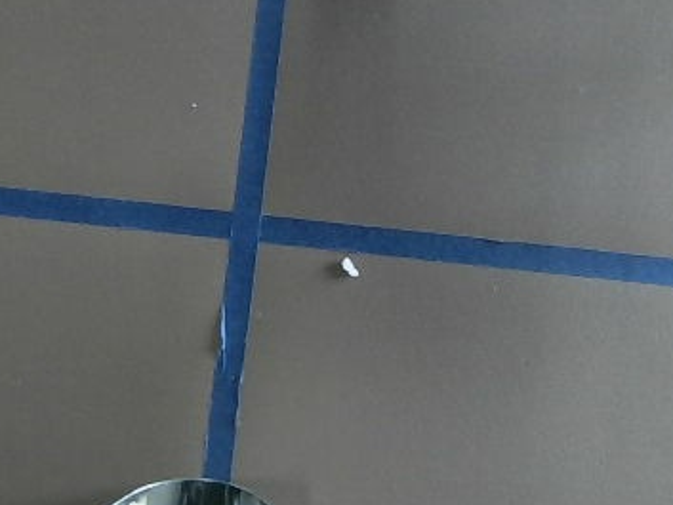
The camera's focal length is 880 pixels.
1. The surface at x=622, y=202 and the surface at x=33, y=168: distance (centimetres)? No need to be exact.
21 centimetres
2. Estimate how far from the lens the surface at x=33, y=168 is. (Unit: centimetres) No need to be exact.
31 centimetres
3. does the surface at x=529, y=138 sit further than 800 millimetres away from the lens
nope
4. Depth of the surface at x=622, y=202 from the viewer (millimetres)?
316 millimetres
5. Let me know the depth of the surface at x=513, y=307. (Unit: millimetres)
311 millimetres
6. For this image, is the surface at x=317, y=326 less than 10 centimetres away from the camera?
nope
